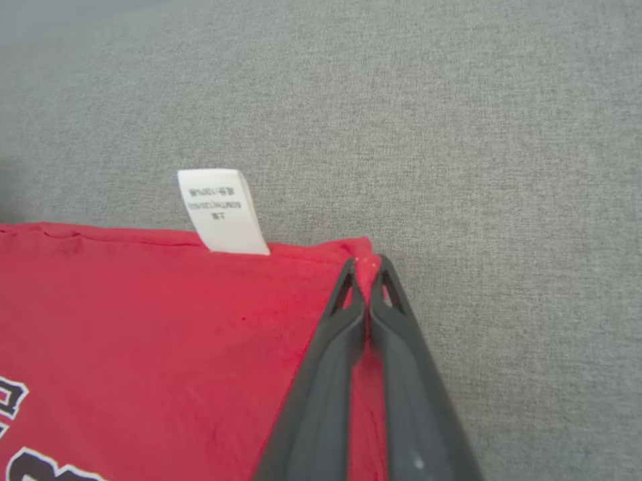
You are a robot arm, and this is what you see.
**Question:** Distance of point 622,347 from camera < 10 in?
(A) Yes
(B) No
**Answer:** A

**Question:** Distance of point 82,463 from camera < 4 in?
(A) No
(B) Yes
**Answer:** A

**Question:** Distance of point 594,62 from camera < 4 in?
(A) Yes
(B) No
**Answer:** B

